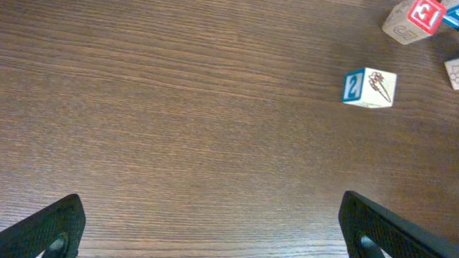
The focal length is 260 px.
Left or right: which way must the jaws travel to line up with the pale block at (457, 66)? Looks like right.
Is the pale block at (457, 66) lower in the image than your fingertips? No.
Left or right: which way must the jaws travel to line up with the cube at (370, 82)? Looks like right.
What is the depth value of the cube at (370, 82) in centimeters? The depth is 22.7 cm.
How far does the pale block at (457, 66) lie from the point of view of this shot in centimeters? Maybe 25.6 cm.
